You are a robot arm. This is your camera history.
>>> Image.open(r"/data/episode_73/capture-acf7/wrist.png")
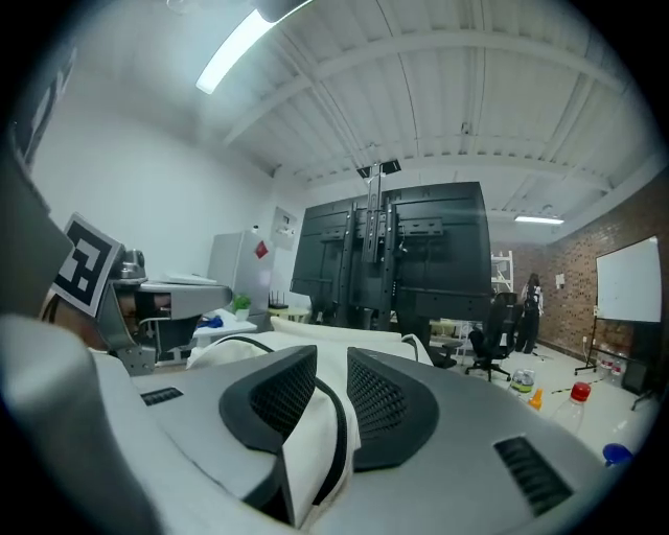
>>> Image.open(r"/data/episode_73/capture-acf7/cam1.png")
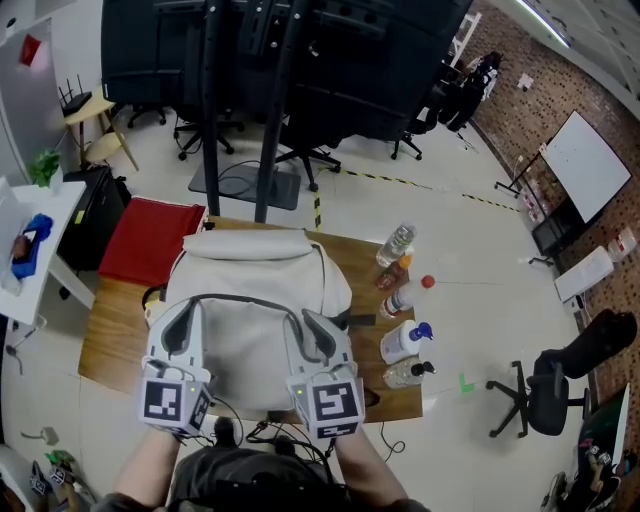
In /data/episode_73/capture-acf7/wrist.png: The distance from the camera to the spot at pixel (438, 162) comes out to 5.6 feet.
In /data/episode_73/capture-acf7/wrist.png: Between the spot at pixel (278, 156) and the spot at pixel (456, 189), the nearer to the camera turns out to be the spot at pixel (456, 189).
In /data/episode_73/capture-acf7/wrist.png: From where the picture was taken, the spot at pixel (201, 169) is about 4.5 feet away.
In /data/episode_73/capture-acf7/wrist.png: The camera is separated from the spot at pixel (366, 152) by 6.4 feet.
